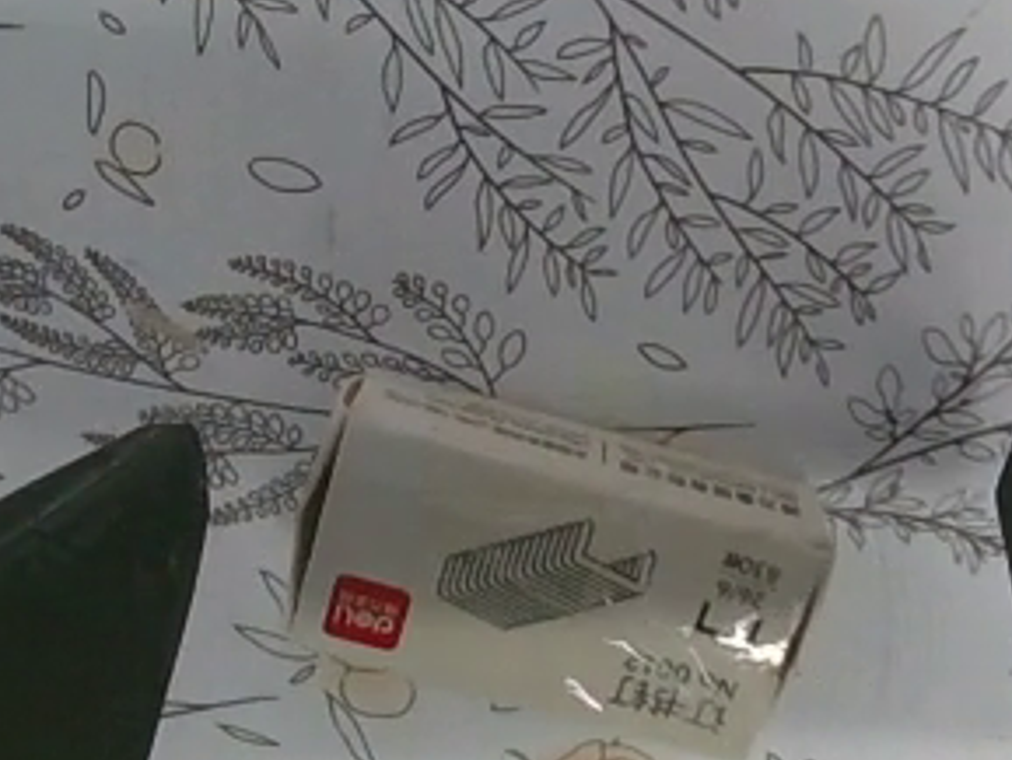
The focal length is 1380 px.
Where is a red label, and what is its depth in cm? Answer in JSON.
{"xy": [369, 614], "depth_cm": 15.2}
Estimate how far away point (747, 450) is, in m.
0.164
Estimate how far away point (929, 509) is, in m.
0.166
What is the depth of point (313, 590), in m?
0.151
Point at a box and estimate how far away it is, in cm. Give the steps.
Location: (509, 555)
Edge pixels: (522, 703), (595, 432)
Apparent span = √((595 - 522)² + (703 - 432)²) = 281 px
Physical span ≈ 3.2 cm
Depth = focal length · physical span / apparent span = 1380 · 3.2 / 281 = 15.7 cm
